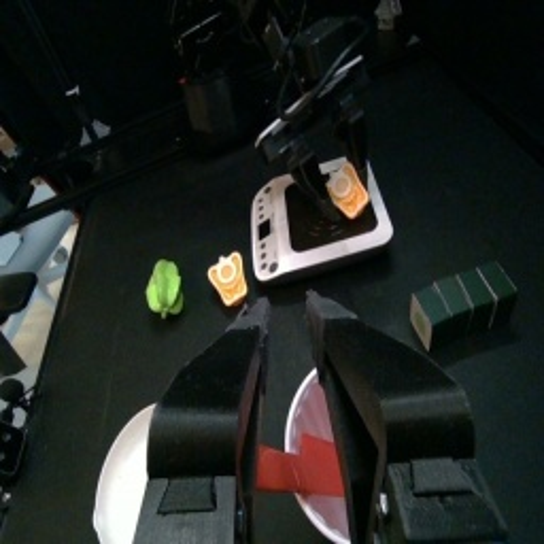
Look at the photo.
<question>How much more depth does pixel (x=347, y=232) have than pixel (x=468, y=445)? Reply in plain English.</question>
<answer>Close to 33.0 cm.</answer>
<question>the camera and pixel (x=389, y=468) more than 10 cm apart? Yes or no?</question>
<answer>No.</answer>
<question>depth from camera for pixel (x=279, y=353)
Reply in plain English.</question>
<answer>36.2 cm.</answer>
<question>distance pixel (x=525, y=419) and pixel (x=283, y=370)
Reply in plain English.</question>
<answer>21.1 cm or so.</answer>
<question>which is nearer, pixel (x=525, y=419) or pixel (x=417, y=341)
Reply in plain English.</question>
<answer>Pixel (x=525, y=419), by the look of it.</answer>
